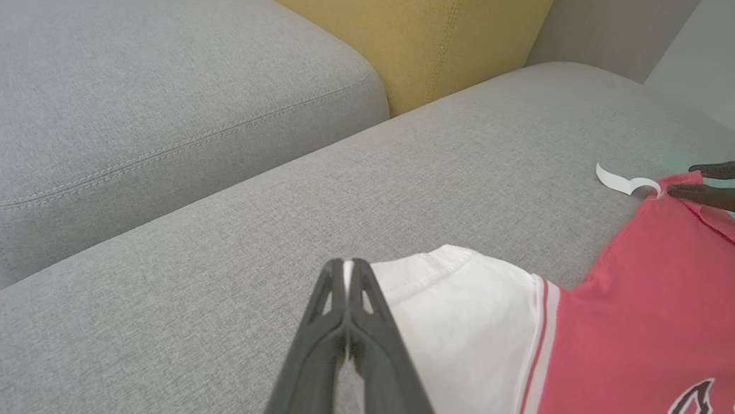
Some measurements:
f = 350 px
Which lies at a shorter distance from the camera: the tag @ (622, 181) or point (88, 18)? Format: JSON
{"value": "tag @ (622, 181)"}
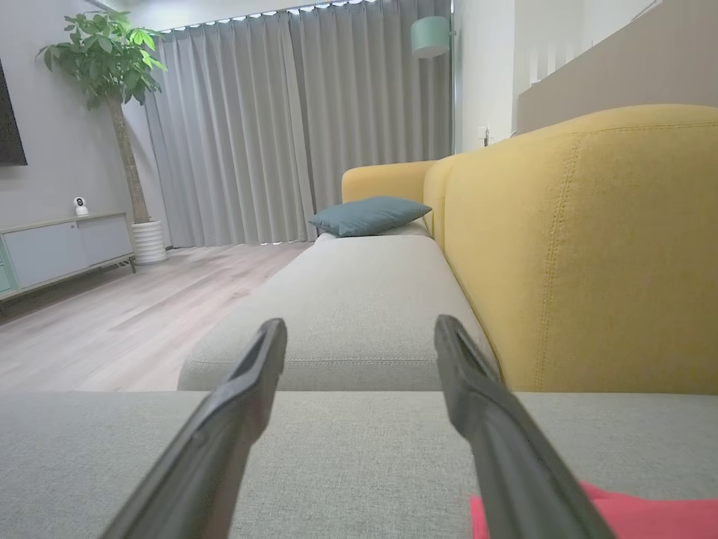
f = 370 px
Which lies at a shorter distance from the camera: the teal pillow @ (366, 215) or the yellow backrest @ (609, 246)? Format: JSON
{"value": "yellow backrest"}
